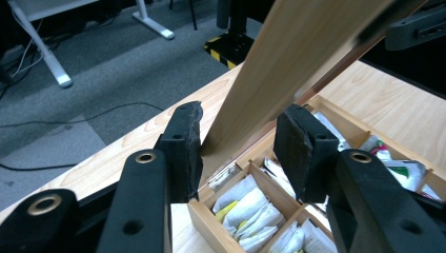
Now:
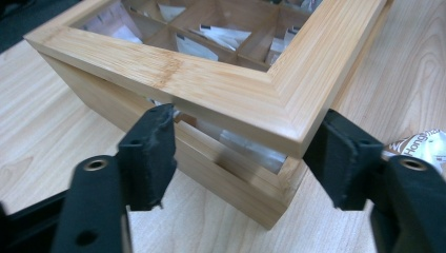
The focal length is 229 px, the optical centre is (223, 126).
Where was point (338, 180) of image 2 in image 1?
on the gripper
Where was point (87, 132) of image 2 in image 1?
out of view
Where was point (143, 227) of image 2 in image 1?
out of view
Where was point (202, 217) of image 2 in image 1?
out of view
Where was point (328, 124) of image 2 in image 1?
on the gripper
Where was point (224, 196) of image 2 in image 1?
out of view
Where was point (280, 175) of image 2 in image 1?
out of view
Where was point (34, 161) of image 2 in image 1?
out of view
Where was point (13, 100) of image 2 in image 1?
hidden
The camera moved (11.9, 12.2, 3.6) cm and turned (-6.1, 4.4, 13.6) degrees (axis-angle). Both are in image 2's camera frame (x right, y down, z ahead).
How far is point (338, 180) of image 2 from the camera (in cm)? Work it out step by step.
Same point in image 1: it moves with the camera, so can't triangulate
Depth by eye ≈ 7.7 cm
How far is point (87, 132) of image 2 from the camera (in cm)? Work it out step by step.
Same point in image 1: out of view, so can't triangulate
Depth by eye ≈ 23.2 cm
